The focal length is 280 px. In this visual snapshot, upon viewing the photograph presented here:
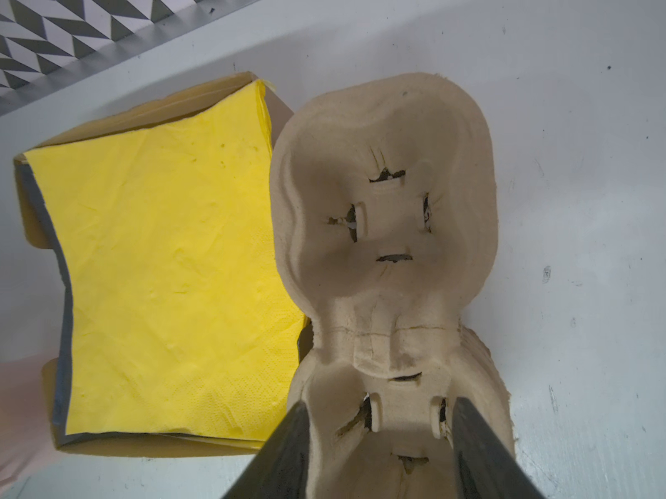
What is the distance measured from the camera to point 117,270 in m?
0.226

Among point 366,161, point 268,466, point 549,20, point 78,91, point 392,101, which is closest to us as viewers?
point 268,466

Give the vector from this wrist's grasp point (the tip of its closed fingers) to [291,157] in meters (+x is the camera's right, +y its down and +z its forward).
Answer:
(-0.028, -0.091, 0.035)

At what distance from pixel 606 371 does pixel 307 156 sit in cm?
20.9

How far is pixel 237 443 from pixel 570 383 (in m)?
0.214

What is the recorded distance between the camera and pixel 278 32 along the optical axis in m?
0.240

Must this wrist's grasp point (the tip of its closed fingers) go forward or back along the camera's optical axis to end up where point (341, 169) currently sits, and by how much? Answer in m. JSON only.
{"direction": "forward", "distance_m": 0.049}

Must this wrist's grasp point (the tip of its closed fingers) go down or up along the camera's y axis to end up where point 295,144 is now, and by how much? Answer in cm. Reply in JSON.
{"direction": "up", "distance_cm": 9.7}

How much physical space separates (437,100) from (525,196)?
106 mm

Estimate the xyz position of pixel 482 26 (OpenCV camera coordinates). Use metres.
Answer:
(0.101, -0.142, 0.183)

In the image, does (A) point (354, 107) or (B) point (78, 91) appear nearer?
(A) point (354, 107)

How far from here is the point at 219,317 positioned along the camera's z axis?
191 millimetres

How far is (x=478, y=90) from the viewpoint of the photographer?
0.597 ft

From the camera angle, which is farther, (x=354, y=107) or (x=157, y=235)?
(x=157, y=235)

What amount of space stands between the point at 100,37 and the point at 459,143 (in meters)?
0.357

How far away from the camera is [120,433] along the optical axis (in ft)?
0.720

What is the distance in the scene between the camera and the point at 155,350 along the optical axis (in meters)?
0.210

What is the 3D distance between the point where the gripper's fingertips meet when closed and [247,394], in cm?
11.4

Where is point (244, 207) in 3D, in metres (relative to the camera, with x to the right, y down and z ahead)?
(-0.053, -0.024, 0.183)

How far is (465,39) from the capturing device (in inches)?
7.33

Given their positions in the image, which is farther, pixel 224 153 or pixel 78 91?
pixel 78 91

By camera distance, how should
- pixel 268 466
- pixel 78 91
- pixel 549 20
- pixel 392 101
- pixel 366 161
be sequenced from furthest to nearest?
pixel 78 91
pixel 549 20
pixel 366 161
pixel 392 101
pixel 268 466

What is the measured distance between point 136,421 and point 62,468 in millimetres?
194

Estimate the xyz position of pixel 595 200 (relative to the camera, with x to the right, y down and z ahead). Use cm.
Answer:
(16.2, -2.9, 15.5)

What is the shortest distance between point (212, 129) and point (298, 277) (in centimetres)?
11.8

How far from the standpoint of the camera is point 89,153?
0.228 metres

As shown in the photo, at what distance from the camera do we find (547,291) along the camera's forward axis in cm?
16.2
